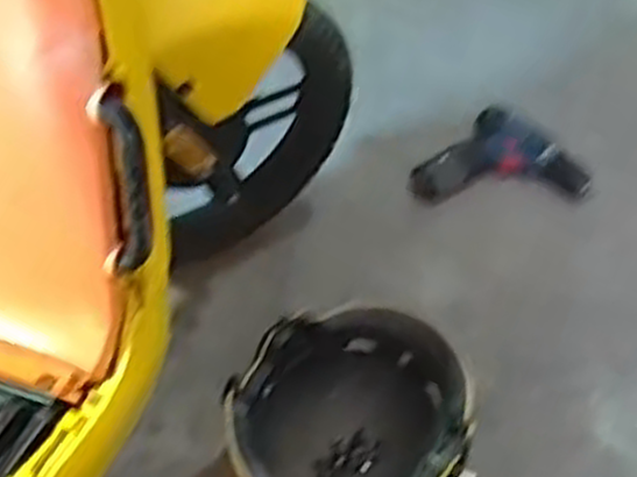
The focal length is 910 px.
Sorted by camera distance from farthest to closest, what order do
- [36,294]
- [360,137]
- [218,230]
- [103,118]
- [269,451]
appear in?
[360,137] → [218,230] → [269,451] → [36,294] → [103,118]

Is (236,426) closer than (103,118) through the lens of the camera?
No

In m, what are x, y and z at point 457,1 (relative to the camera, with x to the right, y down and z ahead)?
(0.221, -0.377, 1.463)

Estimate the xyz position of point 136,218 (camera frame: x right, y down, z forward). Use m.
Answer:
(-0.132, -0.015, 0.664)

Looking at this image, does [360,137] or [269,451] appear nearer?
[269,451]

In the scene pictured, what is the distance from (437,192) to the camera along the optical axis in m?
1.181

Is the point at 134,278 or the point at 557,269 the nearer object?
the point at 134,278

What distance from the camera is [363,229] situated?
1151mm

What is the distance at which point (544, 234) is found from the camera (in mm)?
1163

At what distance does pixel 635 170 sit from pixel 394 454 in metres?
0.555

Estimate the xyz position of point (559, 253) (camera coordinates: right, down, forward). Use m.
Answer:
(0.304, 0.018, 1.145)

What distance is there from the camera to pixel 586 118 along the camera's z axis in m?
1.293

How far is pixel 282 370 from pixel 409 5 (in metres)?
0.760

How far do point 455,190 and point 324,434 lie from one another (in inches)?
15.66

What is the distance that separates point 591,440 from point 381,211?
0.385 meters

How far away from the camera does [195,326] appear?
1.041 metres

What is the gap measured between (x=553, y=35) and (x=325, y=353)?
2.439 feet

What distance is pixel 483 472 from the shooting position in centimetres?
95.2

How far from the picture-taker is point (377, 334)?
947 millimetres

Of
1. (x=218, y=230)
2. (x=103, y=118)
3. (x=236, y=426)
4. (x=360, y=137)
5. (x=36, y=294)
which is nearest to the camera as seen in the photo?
(x=103, y=118)

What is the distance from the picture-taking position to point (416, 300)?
1.095 m

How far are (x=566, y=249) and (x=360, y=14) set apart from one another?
51.8 centimetres

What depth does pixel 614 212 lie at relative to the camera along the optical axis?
117.8 centimetres
